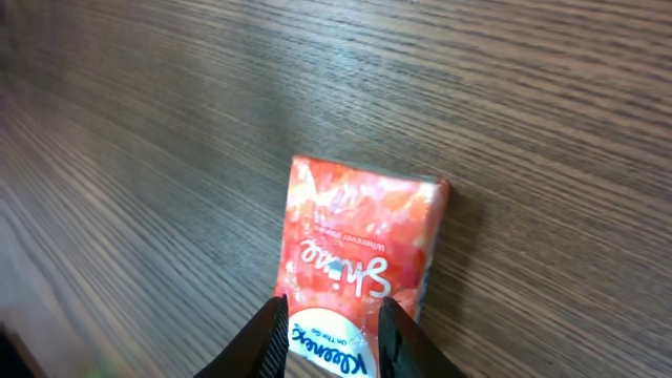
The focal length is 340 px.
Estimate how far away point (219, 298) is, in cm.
18.4
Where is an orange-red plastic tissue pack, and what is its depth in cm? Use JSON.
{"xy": [362, 215], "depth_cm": 10.7}
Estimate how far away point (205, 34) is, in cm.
17.8
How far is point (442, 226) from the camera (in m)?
0.124
